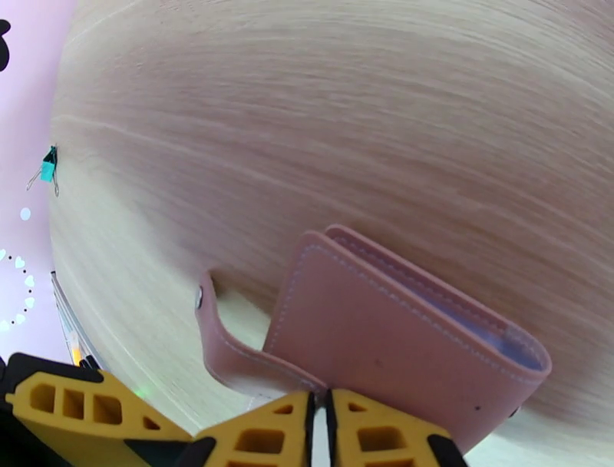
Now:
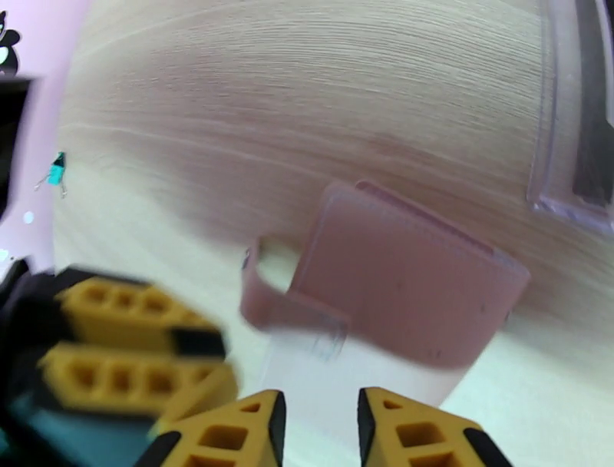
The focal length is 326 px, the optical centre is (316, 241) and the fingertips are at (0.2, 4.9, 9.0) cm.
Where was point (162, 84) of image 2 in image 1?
[147, 70]
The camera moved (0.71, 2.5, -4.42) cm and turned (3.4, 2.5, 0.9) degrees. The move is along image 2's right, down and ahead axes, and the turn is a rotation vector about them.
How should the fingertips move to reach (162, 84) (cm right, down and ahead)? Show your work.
In image 1: (147, 70)
Lens distortion: small
With the camera's turn undone = (147, 70) rotated by (-3.4, -2.5, -0.9) degrees = (131, 93)
Shift in x = 131 − 162 = -31 px
Pixels from centre = 131 − 316 = -185 px
Depth = (focal length × move right − pixels from centre × move ahead) / shift = (326 × 0.71 − (-185) × (-4.42)) / (-31) = (231.46 − 817.7) / (-31) = -586.24 / (-31) = 18.9 cm
Right of the camera ≈ -11.0 cm
Down from the camera ≈ -11.2 cm
Offset = (right, down, depth) − fingertips = (-11.0, -11.2, 18.9) − (0.2, 4.9, 9.0) = (-11.2, -16.1, 9.9) cm
Would the fingertips close on that exact spot? no
